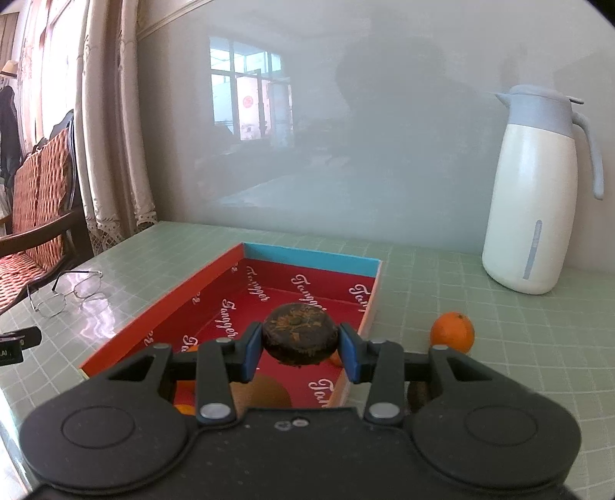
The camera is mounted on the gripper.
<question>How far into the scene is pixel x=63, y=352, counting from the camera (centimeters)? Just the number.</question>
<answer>23.1</answer>
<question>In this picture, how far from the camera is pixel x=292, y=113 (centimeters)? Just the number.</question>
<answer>46.3</answer>
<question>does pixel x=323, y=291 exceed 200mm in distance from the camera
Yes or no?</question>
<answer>Yes</answer>
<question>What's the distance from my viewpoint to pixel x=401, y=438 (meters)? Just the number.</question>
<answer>0.048</answer>
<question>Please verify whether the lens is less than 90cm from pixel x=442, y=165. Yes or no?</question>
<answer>Yes</answer>
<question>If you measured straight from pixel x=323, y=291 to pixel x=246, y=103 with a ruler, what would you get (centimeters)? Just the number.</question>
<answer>39.8</answer>
